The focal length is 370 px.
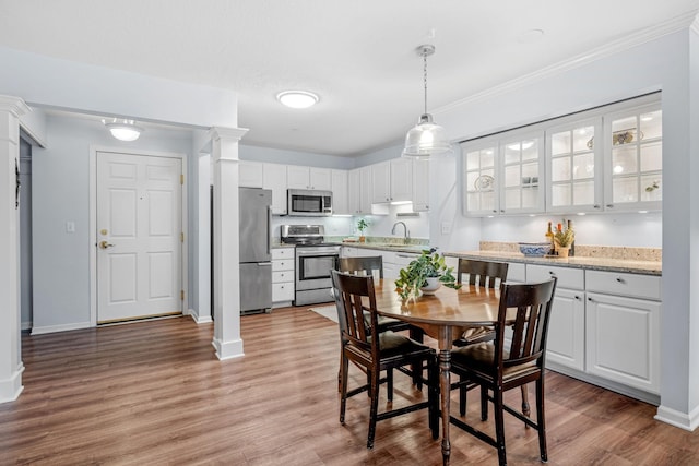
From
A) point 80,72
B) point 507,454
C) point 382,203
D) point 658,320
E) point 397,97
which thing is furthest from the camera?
point 382,203

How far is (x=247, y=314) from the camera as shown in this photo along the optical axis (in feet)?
16.4

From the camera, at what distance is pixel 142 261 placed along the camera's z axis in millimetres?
4715

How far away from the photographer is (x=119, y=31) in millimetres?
2396

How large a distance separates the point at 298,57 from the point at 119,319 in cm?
388

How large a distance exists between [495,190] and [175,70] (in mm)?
3140

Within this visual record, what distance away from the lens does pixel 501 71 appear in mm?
2986

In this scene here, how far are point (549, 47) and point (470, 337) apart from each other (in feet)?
6.90

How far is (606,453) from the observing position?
1.95 meters

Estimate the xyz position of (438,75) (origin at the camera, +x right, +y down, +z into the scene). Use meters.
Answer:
(0.74, -1.31, 3.09)

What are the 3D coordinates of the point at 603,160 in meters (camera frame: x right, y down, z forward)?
(2.02, -0.57, 2.94)

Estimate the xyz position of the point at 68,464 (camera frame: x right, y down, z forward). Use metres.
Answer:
(-1.44, 1.18, 1.89)

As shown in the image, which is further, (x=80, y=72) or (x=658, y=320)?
(x=80, y=72)

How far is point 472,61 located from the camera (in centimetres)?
282

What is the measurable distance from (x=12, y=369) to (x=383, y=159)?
4.96m

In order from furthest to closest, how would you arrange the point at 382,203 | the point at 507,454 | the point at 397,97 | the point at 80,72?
the point at 382,203
the point at 397,97
the point at 80,72
the point at 507,454

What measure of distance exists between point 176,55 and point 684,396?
4.05 metres

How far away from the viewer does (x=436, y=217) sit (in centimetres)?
411

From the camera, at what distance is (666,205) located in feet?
7.54

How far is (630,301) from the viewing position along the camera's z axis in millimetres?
2477

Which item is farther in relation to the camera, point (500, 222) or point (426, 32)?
point (500, 222)

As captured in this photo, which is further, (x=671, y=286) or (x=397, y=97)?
(x=397, y=97)

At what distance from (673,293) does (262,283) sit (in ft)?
14.0
